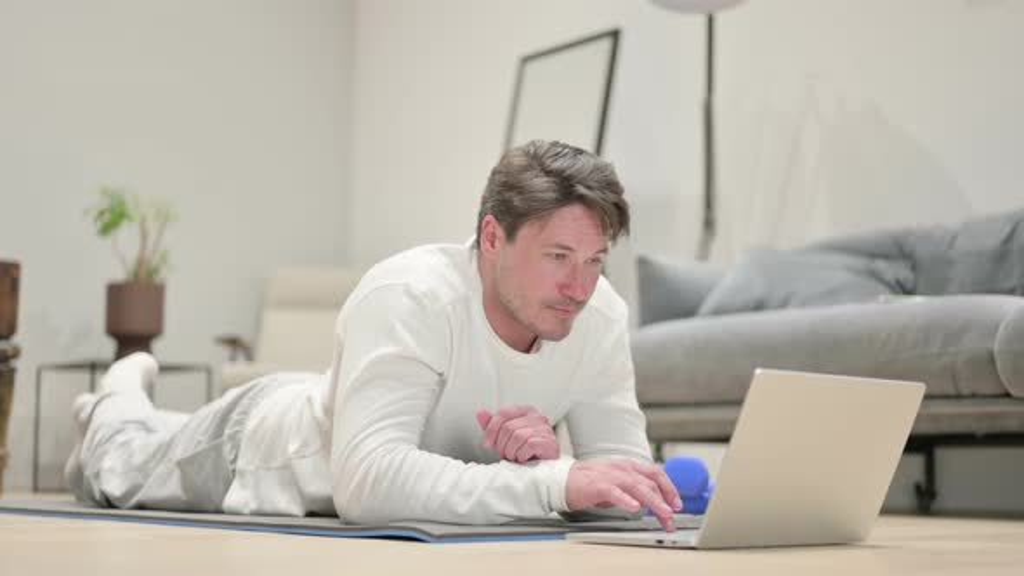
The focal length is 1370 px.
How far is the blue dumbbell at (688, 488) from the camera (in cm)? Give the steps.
Opposite edges: (679, 455), (702, 514)
Physical size ≈ 12.0 cm
Size in pixels = √((702 - 679)² + (514 - 455)²) = 63 px
Distance from the camera = focal length × physical size / size in pixels = 1370 × 12.0 / 63 = 261.0 cm
